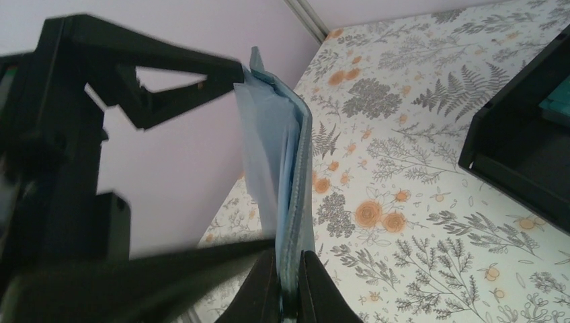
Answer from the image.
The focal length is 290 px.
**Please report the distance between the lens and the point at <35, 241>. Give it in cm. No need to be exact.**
10 cm

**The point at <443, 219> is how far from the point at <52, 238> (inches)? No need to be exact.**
15 in

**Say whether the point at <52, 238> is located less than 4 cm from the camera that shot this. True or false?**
false

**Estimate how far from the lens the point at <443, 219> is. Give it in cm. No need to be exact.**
35 cm

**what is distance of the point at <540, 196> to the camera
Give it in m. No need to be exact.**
0.27 m

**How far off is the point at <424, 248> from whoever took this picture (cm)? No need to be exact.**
35 cm

